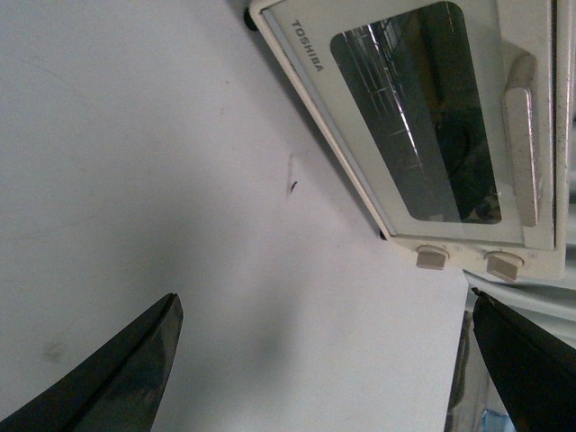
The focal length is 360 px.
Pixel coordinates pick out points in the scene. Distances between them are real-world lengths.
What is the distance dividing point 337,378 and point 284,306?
0.450 feet

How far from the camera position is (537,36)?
185 millimetres

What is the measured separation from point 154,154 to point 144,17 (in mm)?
81

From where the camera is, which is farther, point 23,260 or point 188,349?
point 188,349

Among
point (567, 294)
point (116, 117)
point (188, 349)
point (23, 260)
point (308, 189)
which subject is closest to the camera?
point (23, 260)

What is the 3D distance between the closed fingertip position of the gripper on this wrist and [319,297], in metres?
0.267

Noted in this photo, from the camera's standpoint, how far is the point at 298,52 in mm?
253

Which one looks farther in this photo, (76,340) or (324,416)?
(324,416)

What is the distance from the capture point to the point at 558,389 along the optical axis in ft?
0.231

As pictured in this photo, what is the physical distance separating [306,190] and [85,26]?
207mm

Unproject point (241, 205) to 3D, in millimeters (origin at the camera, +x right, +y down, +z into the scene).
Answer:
(-35, -12, 271)

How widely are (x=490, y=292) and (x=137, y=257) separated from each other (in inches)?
31.36

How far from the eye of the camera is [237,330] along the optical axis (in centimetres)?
27.4

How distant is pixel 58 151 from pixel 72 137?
0.010m

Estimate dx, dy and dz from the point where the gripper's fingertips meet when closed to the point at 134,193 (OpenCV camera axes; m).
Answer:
(-0.098, -0.038, 0.107)

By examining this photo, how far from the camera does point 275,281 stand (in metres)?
0.306

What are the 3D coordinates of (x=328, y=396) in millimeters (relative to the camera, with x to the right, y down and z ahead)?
(44, 186, 380)

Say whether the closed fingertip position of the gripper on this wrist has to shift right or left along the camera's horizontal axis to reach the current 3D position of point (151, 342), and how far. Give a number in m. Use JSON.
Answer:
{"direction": "left", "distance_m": 0.040}

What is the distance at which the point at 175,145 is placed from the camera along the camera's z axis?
0.227 meters

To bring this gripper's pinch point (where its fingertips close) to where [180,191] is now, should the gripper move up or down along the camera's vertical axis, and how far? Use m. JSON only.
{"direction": "up", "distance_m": 0.041}

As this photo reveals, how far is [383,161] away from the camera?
315 mm

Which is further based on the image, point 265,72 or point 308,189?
point 308,189

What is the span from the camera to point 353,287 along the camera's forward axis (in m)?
0.417

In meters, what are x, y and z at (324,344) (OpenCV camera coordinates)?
(0.038, 0.127, 0.371)

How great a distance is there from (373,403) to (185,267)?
1.181 ft

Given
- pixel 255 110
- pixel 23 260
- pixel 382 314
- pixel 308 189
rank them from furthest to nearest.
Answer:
1. pixel 382 314
2. pixel 308 189
3. pixel 255 110
4. pixel 23 260

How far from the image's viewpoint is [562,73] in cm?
19.6
